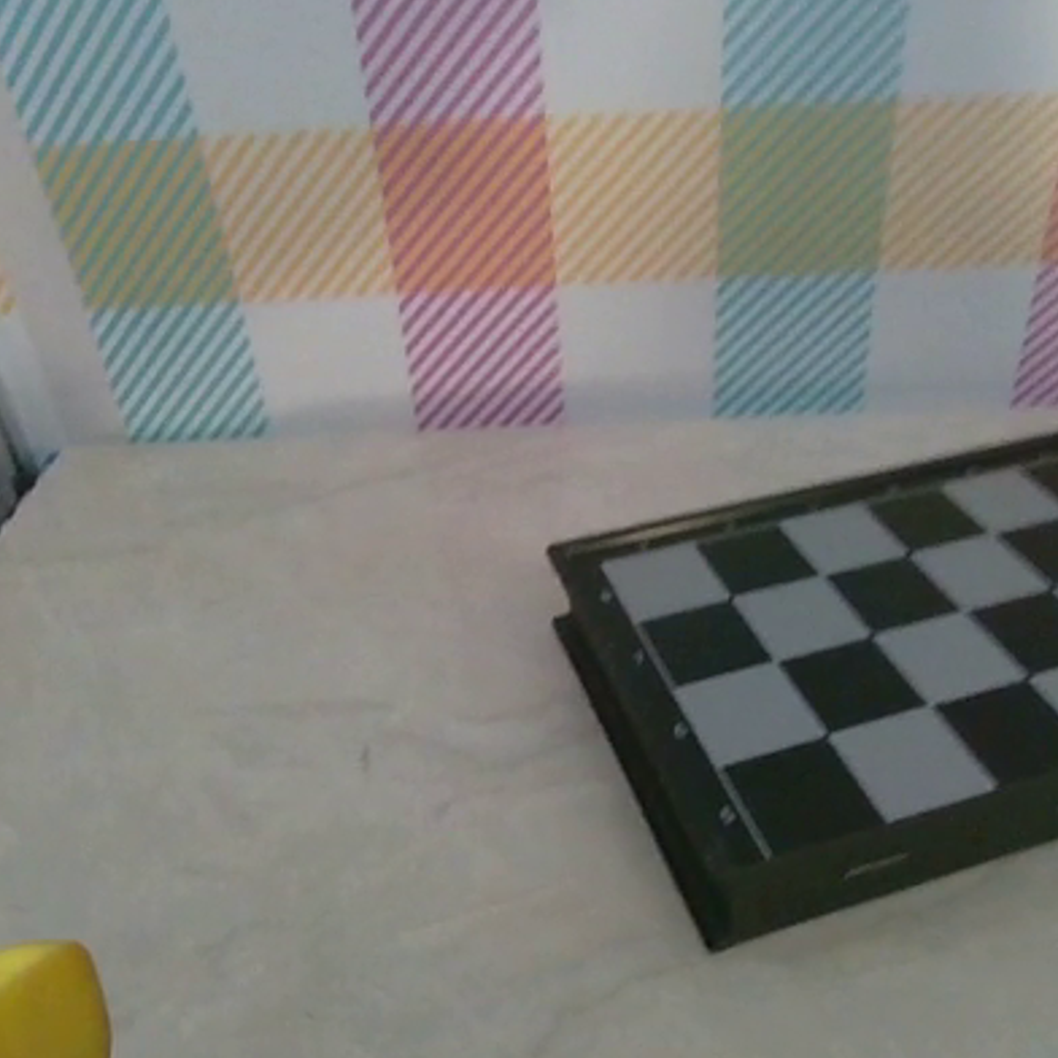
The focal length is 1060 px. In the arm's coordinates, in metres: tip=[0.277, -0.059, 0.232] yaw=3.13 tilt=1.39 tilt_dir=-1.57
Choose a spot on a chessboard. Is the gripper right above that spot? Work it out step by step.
Chessboard: at (865, 686)
Spot straight below the gripper: below the image
Error right in the image ≈ 0.094 m
Error up in the image ≈ 0.229 m
Image right, in the arm's axes = (cos(yaw), sin(yaw)) = (cos(3.13), sin(3.13)) = (-1.000, 0.012)
Image up, in the arm's axes = (-sin(yaw), cos(yaw)) = (-0.012, -1.000)
Move = error right × image right + error up × image up = 0.094 × (-1.000, 0.012) + 0.229 × (-0.012, -1.000) = (-0.097, -0.228) m
Goal = tip + move = (0.277, -0.059) + (-0.097, -0.228) = (0.180, -0.287) m
Length of the move = √((-0.097)² + (-0.228)²) = 0.248 m
Lined up (within 0.02 m)? 0.248 ≥ 0.02, so no
